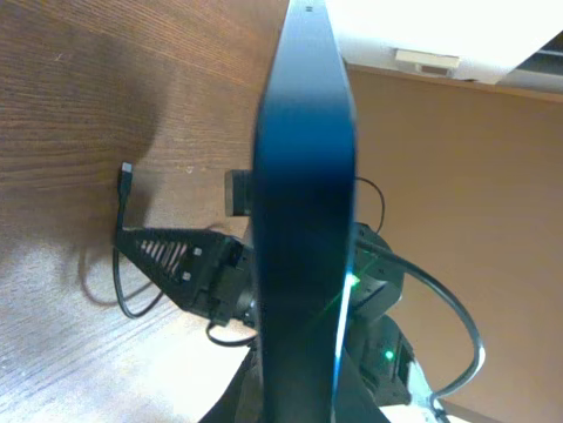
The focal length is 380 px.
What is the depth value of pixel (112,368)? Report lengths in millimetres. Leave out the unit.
374
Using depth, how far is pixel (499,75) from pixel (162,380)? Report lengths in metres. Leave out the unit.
0.837
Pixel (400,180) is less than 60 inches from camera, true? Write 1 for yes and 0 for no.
1
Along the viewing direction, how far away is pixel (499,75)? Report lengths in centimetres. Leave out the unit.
77.4
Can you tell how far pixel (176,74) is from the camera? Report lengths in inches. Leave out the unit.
14.1
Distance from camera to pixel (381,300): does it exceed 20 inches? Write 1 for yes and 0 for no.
0
